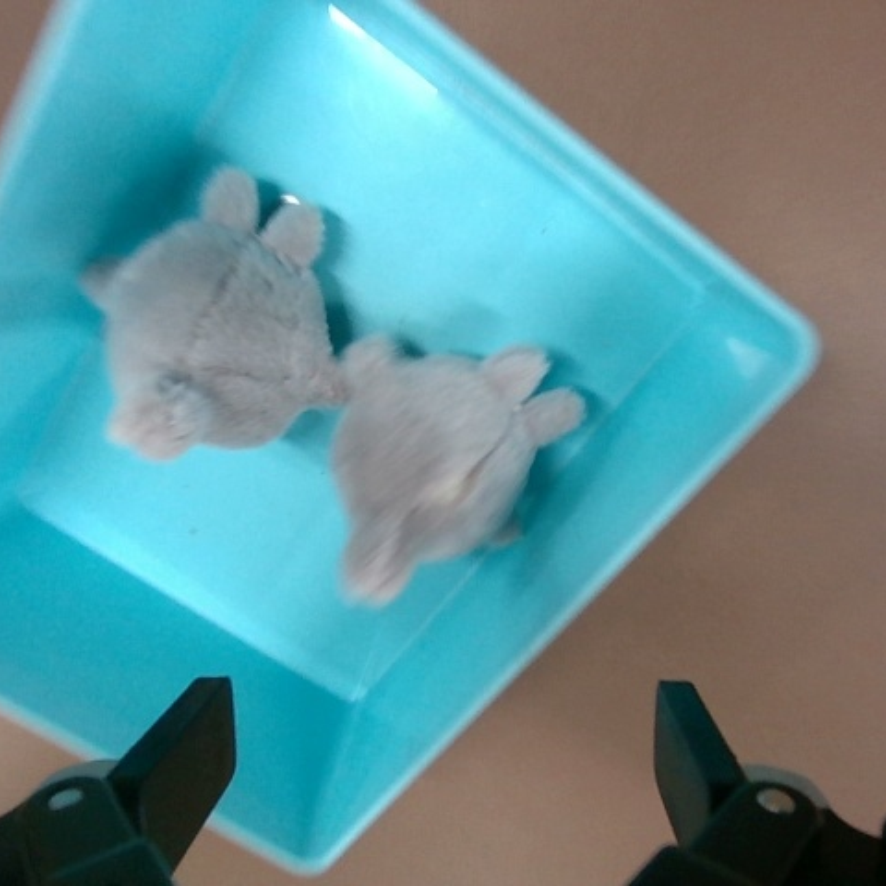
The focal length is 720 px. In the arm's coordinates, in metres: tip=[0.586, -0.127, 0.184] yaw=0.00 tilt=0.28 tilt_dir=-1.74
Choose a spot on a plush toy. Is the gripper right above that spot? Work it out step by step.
Plush toy: at (218, 349)
Going straight down, the gripper lands at: (477, 494)
Gap right in the image ≈ -0.096 m
Gap up in the image ≈ 0.058 m
Image right, in the arm's axes = (cos(yaw), sin(yaw)) = (cos(0.00), sin(0.00)) = (1.000, 0.000)
Image up, in the arm's axes = (-sin(yaw), cos(yaw)) = (0.000, 1.000)
Move = gap right * image right + gap up * image up = -0.096 * (1.000, 0.000) + 0.058 * (0.000, 1.000) = (-0.096, 0.058) m
Target = tip + move = (0.586, -0.127) + (-0.096, 0.058) = (0.490, -0.069) m
Distance to move = sqrt((-0.096)^2 + 0.058^2) = 0.112 m
Lined up (within 0.02 m)? 0.112 >= 0.02, so no
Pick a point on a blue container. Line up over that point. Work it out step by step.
Blue container: at (74, 576)
Going straight down, the gripper lands at: (477, 494)
Gap right in the image ≈ -0.213 m
Gap up in the image ≈ -0.071 m
Image right, in the arm's axes = (cos(yaw), sin(yaw)) = (cos(0.00), sin(0.00)) = (1.000, 0.000)
Image up, in the arm's axes = (-sin(yaw), cos(yaw)) = (0.000, 1.000)
Move = gap right * image right + gap up * image up = -0.213 * (1.000, 0.000) + (-0.071) * (0.000, 1.000) = (-0.213, -0.071) m
Target = tip + move = (0.586, -0.127) + (-0.213, -0.071) = (0.373, -0.198) m
Distance to move = sqrt((-0.213)^2 + (-0.071)^2) = 0.225 m
Already lined up (within 0.02 m)? 0.225 >= 0.02, so no
